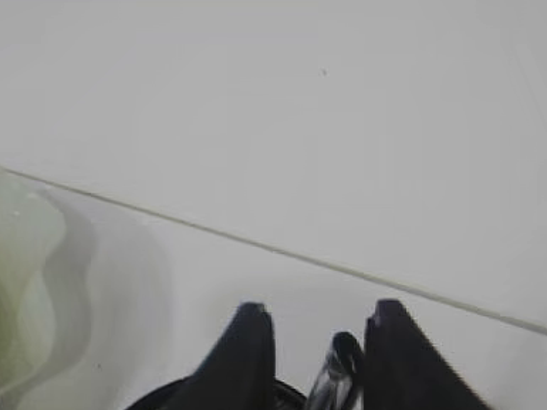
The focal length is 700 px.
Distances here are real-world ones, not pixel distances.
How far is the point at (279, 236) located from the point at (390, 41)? 0.207 m
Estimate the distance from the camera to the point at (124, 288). 0.398 m
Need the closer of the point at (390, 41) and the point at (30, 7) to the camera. The point at (390, 41)
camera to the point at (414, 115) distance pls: 0.467 m
